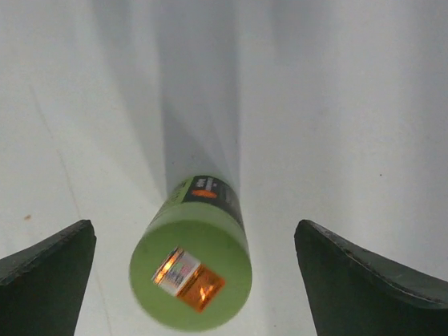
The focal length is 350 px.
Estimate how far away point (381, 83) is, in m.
0.217
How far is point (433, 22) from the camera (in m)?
0.208
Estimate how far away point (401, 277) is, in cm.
8.4
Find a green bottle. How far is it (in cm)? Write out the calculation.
Position in the image: (189, 265)
Edge pixels: (129, 265), (246, 245)
Size in pixels = sqrt((246 - 129)**2 + (265 - 245)**2) = 119 px
Actual size ~ 4.7 cm
Distance from the camera = focal length * actual size / size in pixels = 350 * 4.7 / 119 = 13.8 cm
